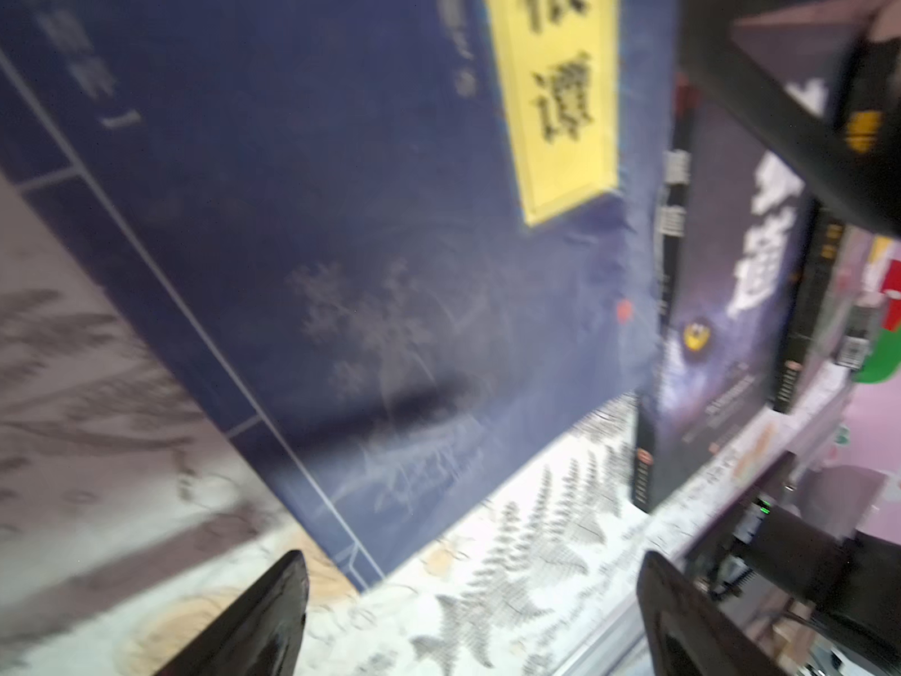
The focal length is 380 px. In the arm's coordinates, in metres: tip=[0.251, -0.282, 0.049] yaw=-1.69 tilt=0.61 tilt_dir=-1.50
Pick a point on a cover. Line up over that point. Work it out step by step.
Cover: at (300, 177)
Going straight down, the gripper lands at: (421, 491)
Gap right in the picture ≈ -0.024 m
Gap up in the picture ≈ 0.085 m
Picture right, in the arm's axes = (cos(yaw), sin(yaw)) = (cos(-1.69), sin(-1.69)) = (-0.119, -0.993)
Picture up, in the arm's axes = (-sin(yaw), cos(yaw)) = (0.993, -0.119)
Move = gap right × picture right + gap up × picture up = -0.024 × (-0.119, -0.993) + 0.085 × (0.993, -0.119) = (0.087, 0.014) m
Target = tip + move = (0.251, -0.282) + (0.087, 0.014) = (0.338, -0.268) m
Length of the move = √(0.087² + 0.014²) = 0.088 m
Lined up to begin with (within 0.02 m)? 0.088 ≥ 0.02, so no
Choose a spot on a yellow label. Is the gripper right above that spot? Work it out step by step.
Yellow label: at (556, 38)
Going straight down, the gripper lands at: (421, 491)
Gap right in the picture ≈ 0.033 m
Gap up in the picture ≈ 0.113 m
Picture right, in the arm's axes = (cos(yaw), sin(yaw)) = (cos(-1.69), sin(-1.69)) = (-0.119, -0.993)
Picture up, in the arm's axes = (-sin(yaw), cos(yaw)) = (0.993, -0.119)
Move = gap right × picture right + gap up × picture up = 0.033 × (-0.119, -0.993) + 0.113 × (0.993, -0.119) = (0.108, -0.046) m
Target = tip + move = (0.251, -0.282) + (0.108, -0.046) = (0.359, -0.328) m
Length of the move = √(0.108² + (-0.046)²) = 0.117 m
Lined up (within 0.02 m)? 0.117 ≥ 0.02, so no
